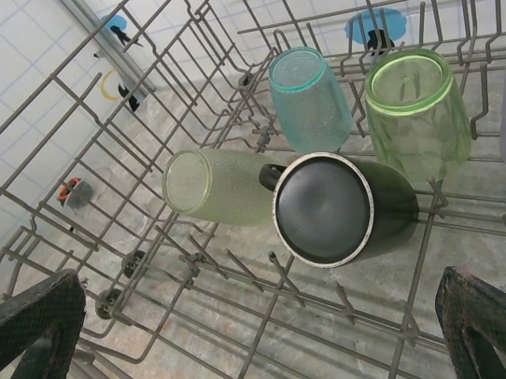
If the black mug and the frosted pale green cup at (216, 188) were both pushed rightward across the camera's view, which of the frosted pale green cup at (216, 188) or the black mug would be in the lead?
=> the black mug
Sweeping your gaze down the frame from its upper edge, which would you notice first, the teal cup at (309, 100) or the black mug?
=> the teal cup
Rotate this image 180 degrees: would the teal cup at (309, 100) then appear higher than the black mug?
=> no
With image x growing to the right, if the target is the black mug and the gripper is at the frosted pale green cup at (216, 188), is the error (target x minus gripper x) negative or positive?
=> positive
